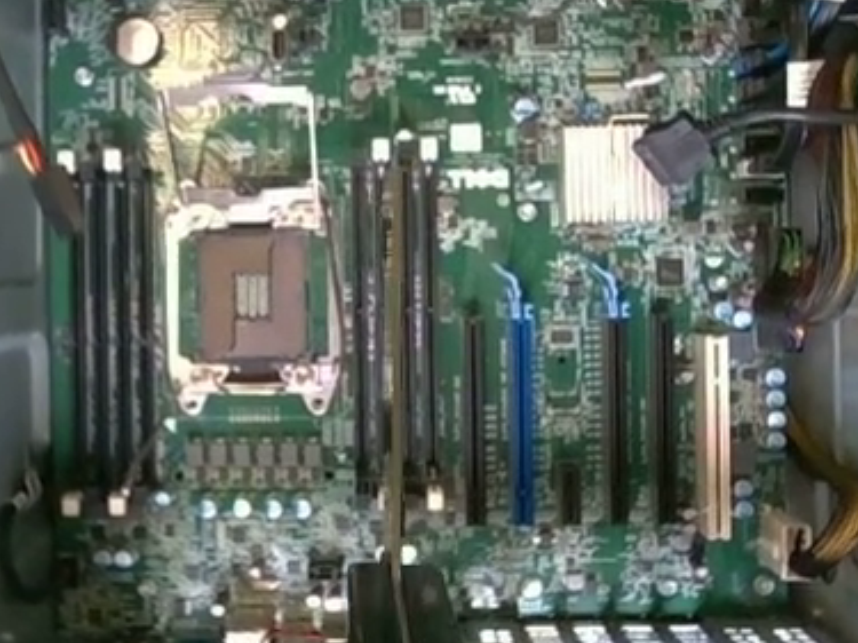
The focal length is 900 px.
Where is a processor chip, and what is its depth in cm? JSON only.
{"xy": [250, 266], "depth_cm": 40.3}
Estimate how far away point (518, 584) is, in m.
0.399
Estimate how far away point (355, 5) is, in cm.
40.3
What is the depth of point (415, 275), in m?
0.398
